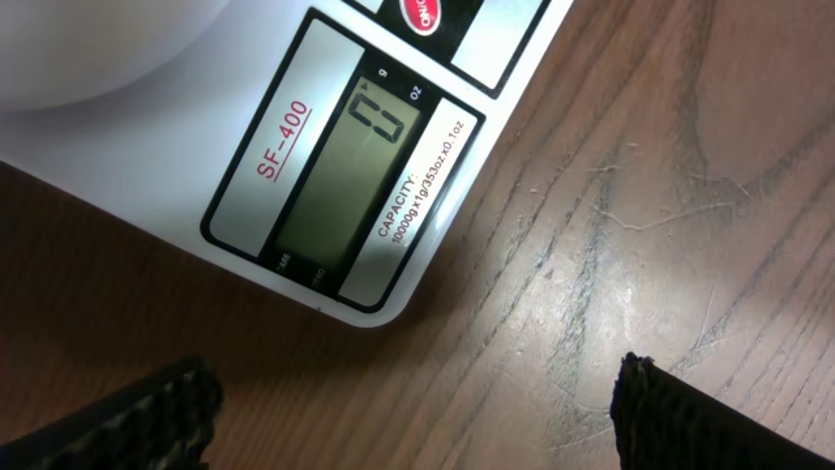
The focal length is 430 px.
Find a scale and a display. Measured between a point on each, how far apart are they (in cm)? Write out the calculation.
Scale: pixel (288, 154), depth ≈ 11.6 cm
Display: pixel (375, 122), depth ≈ 11.9 cm
Difference across the image ≈ 2.5 cm
Depth difference = 11.9 − 11.6 = 0.3 cm
Straight-line distance = √(difference across the image² + depth difference²) = √(2.5² + 0.3²) = 2.5 cm
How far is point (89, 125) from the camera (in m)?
0.108
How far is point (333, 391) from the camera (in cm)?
14.7
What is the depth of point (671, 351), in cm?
15.7
